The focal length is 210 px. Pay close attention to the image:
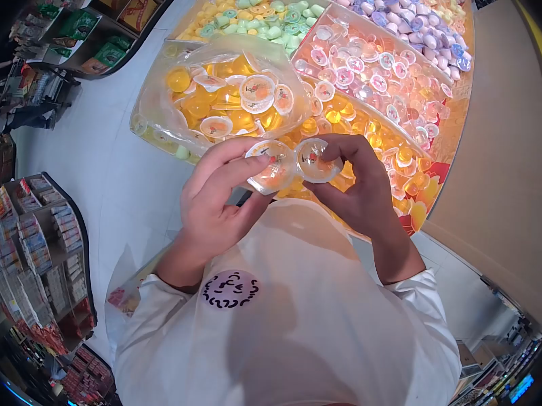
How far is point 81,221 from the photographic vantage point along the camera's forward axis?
1.566 metres

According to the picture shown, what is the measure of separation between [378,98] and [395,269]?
38.6 centimetres

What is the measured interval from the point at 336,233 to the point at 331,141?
19.4 centimetres

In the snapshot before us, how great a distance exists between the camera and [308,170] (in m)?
0.205

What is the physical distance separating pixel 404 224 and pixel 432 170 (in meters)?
0.162

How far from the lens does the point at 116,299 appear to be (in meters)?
0.712

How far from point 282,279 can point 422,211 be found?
0.387m

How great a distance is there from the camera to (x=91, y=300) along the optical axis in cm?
190.7

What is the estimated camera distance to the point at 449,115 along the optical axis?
1.259ft

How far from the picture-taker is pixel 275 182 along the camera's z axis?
0.190 m

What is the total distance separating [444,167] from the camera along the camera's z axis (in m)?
0.372

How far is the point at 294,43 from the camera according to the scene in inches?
17.79

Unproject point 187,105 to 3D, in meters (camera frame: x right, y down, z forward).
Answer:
(-0.128, -0.150, 0.276)

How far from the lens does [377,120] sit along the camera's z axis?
1.469 ft

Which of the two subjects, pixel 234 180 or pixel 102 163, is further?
pixel 102 163

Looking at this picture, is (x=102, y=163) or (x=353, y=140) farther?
(x=102, y=163)

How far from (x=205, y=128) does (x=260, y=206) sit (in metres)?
0.171

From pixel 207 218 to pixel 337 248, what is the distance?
0.225m

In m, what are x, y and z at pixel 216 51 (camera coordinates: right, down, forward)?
(-0.086, -0.239, 0.258)

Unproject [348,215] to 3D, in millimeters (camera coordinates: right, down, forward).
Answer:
(83, 13, 213)
